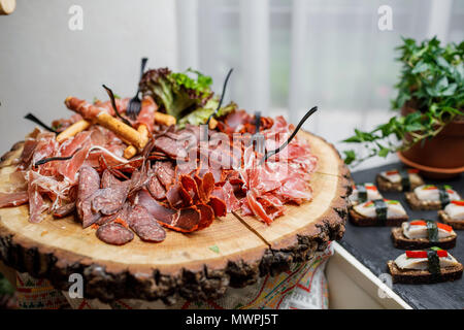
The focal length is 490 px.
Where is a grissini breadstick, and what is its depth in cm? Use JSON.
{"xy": [106, 121], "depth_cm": 69.1}
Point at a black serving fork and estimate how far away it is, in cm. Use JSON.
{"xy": [136, 99], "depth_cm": 76.6}
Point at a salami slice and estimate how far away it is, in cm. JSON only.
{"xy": [87, 195], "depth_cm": 58.6}
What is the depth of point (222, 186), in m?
0.618
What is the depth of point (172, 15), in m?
1.005
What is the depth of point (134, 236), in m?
0.556
